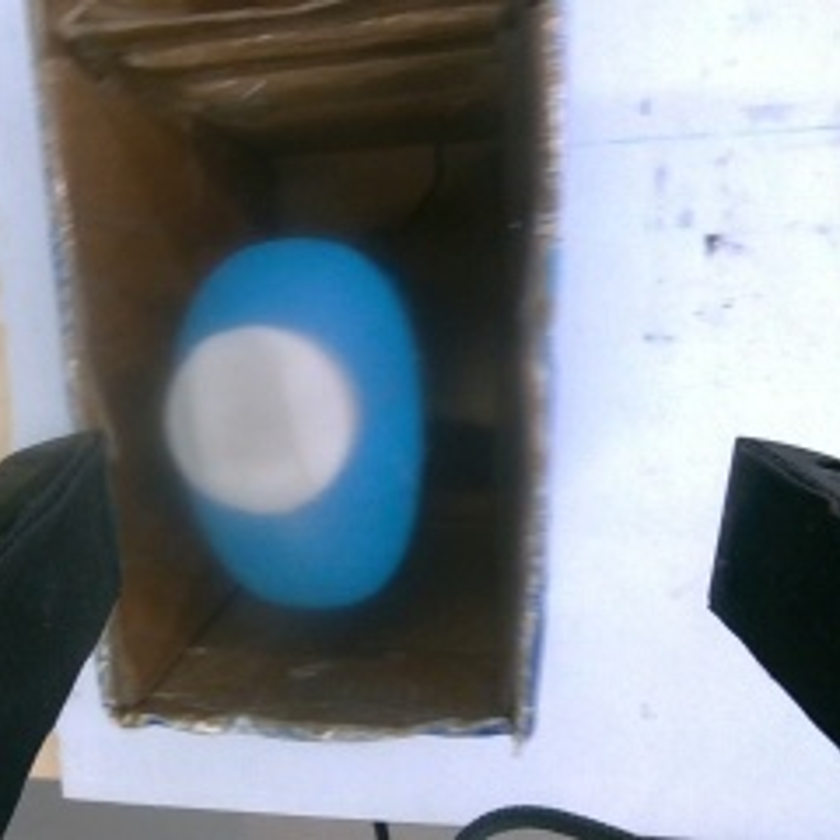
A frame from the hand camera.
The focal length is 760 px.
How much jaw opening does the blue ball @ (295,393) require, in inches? approximately 2.0in
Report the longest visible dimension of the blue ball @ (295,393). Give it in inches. approximately 2.9in
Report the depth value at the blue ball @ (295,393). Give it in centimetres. approximately 13.0cm
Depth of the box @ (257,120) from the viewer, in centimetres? approximately 24.2cm
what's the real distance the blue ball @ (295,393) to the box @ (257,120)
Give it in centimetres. approximately 14.5cm
